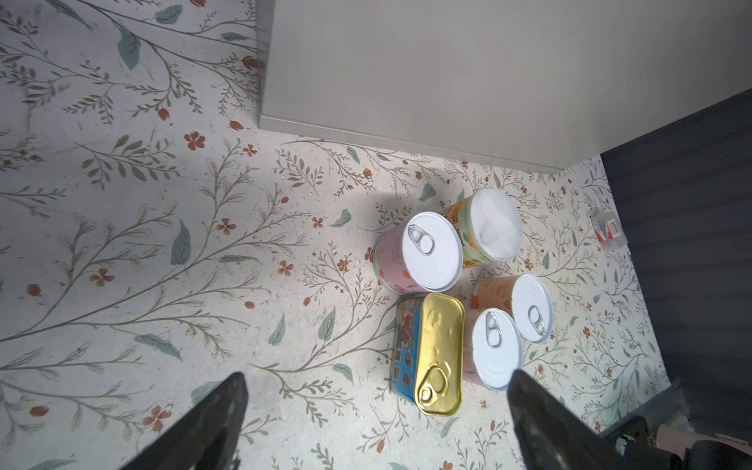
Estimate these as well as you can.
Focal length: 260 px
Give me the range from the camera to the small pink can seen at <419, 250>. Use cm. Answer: around 25.5 cm
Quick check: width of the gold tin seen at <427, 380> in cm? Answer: around 6.7 cm
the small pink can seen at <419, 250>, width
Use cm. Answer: around 9.2 cm
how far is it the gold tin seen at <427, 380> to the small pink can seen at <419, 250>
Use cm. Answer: around 11.0 cm
